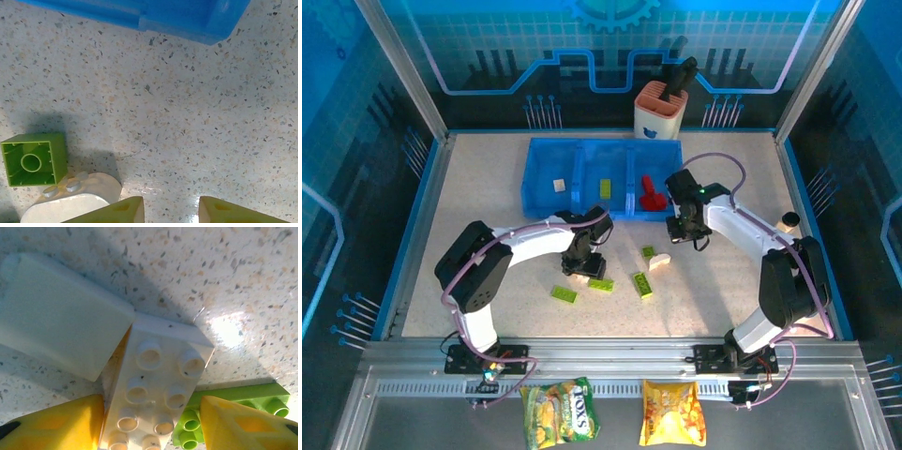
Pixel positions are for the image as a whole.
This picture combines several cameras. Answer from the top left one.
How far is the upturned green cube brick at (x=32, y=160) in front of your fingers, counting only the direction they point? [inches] about 2.1 in
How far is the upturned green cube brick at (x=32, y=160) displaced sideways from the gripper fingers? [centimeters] left: 9.4 cm
